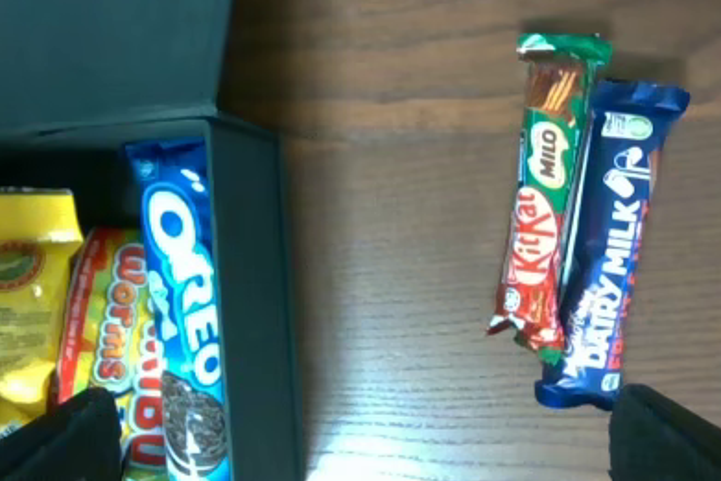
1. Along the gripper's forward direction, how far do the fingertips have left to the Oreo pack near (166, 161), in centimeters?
Around 18.0 cm.
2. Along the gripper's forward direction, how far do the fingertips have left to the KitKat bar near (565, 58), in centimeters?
Around 18.7 cm.
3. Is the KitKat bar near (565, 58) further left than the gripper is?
No.
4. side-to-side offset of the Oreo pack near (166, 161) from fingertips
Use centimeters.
Left: 8.6 cm.
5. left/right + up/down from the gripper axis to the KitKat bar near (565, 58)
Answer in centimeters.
Right: 8.7 cm, then up: 2.7 cm.
